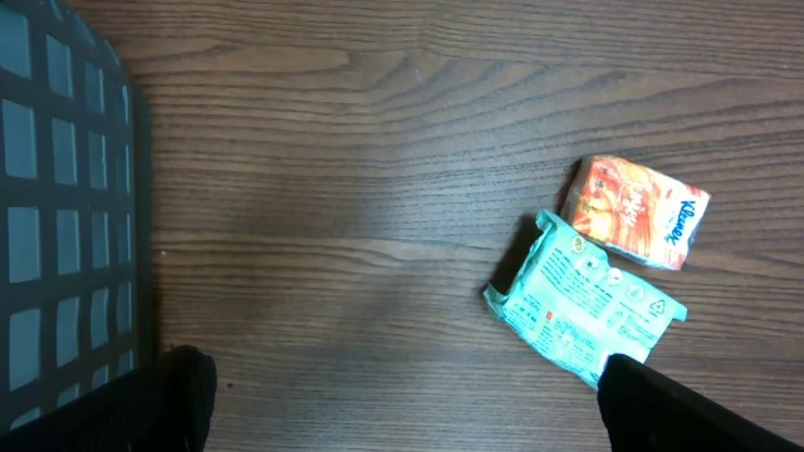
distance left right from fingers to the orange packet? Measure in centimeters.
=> Right by 14.3 cm
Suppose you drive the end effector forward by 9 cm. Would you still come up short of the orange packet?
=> Yes
